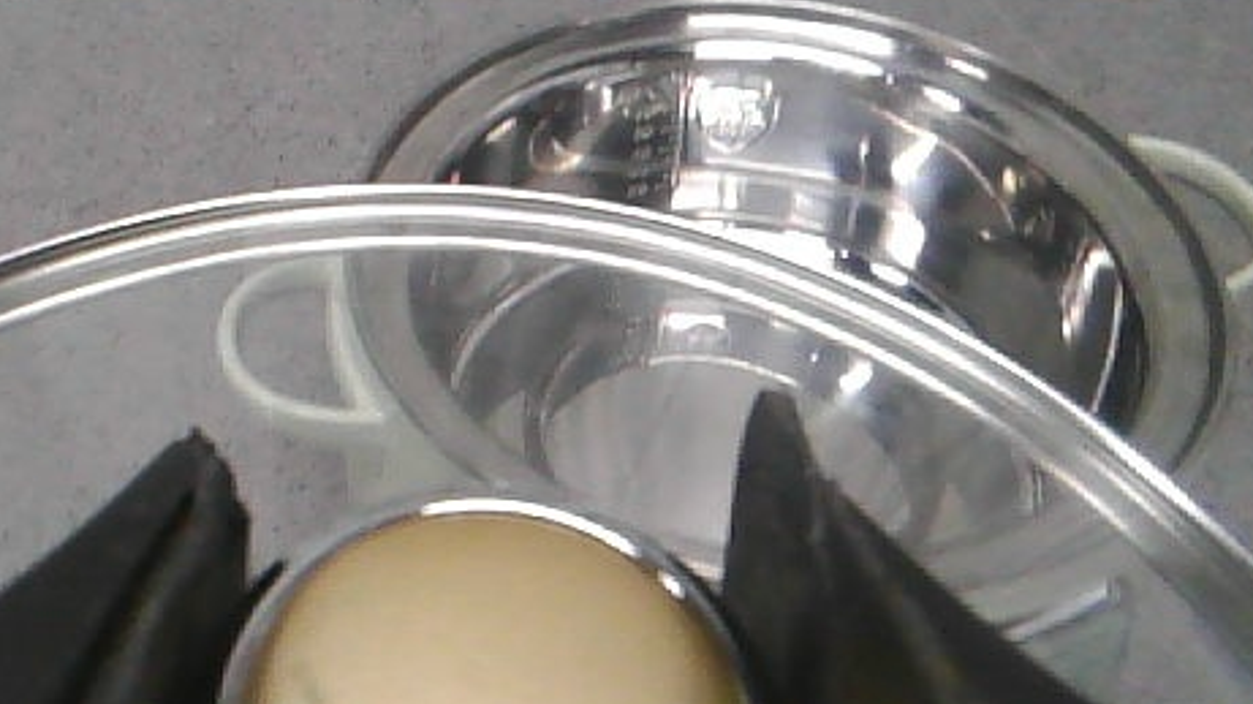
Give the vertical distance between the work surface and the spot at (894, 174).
Approximately 9.4 cm
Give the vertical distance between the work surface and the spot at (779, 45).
Approximately 12.6 cm
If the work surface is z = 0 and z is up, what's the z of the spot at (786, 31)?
Approximately 13.0 cm
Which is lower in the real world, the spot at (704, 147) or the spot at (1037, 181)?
The spot at (704, 147)
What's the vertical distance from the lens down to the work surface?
Approximately 37.9 cm
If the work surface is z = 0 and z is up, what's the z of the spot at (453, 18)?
Approximately 0.0 cm
